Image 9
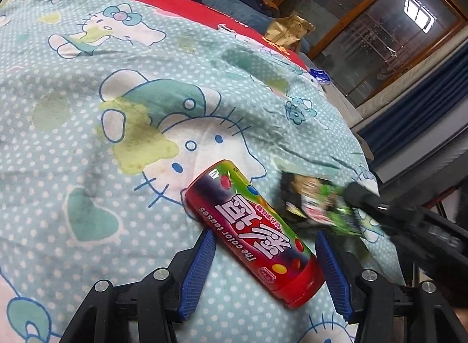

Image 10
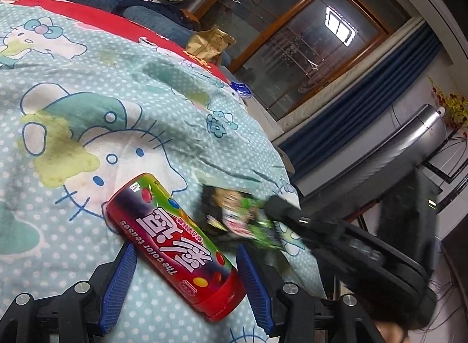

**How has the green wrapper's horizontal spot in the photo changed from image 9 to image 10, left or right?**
Left

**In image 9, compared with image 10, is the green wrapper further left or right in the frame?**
Right

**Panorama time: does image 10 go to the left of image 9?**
No

